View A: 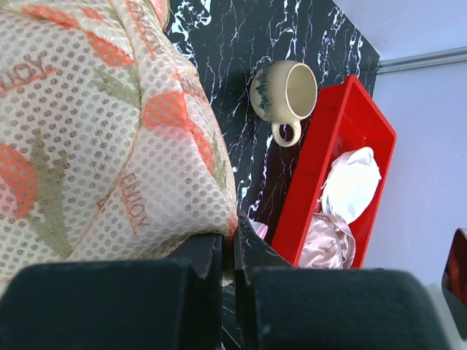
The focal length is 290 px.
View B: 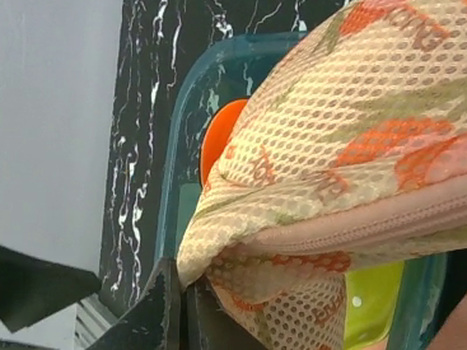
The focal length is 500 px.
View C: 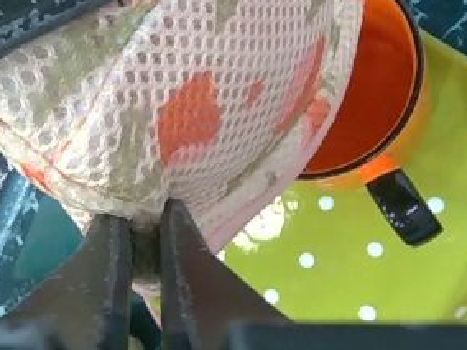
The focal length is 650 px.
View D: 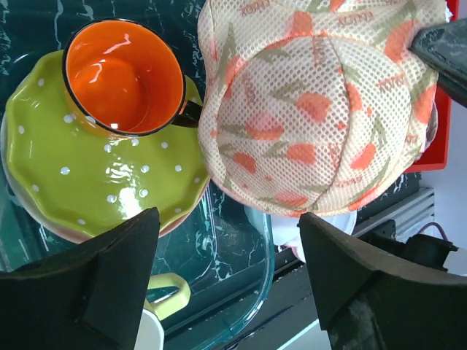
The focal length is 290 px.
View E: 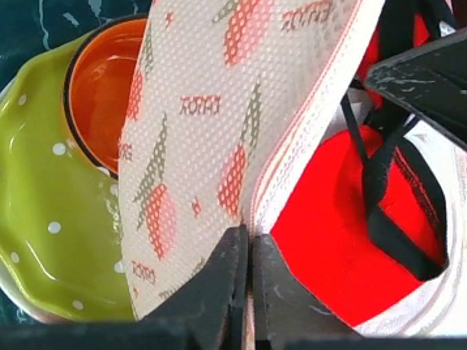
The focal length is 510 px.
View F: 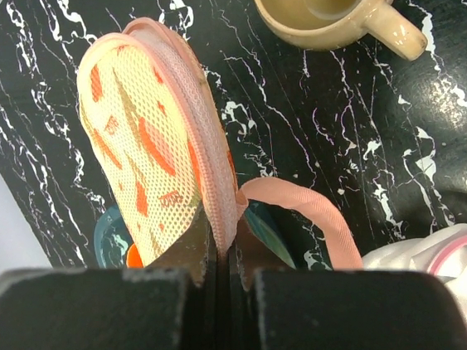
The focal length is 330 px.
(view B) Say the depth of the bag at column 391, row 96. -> 13.5 centimetres
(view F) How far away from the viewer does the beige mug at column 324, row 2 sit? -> 27.9 centimetres
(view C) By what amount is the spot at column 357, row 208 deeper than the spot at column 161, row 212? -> 20.1 centimetres
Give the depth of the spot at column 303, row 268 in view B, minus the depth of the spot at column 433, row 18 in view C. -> -20.6 centimetres
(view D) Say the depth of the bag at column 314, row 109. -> 18.8 centimetres
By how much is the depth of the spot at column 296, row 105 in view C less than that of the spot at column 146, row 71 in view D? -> 11.5 centimetres
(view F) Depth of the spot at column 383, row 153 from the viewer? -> 30.3 centimetres
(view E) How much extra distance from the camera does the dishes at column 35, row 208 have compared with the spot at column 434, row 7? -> 4.4 centimetres
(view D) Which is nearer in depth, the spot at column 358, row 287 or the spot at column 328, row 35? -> the spot at column 358, row 287
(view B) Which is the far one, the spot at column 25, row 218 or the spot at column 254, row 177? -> the spot at column 25, row 218
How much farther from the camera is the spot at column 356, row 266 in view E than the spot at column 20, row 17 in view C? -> 20.5 centimetres
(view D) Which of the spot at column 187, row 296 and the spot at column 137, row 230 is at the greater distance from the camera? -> the spot at column 187, row 296
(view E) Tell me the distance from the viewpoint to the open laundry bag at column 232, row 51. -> 13.6 centimetres
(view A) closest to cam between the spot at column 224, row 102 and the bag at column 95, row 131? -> the bag at column 95, row 131
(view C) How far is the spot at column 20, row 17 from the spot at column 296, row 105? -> 7.7 centimetres
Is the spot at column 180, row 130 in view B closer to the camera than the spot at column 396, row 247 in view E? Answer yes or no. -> no
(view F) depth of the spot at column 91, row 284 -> 3.3 centimetres
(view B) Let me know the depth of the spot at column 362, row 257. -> 13.2 centimetres
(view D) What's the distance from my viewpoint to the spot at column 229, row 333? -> 31.0 centimetres
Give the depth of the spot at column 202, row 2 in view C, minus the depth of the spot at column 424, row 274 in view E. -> -19.8 centimetres
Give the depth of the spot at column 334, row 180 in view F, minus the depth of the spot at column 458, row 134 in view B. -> 21.0 centimetres
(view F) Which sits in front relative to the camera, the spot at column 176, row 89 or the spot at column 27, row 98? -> the spot at column 176, row 89
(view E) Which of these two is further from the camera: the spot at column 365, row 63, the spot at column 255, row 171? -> the spot at column 365, row 63
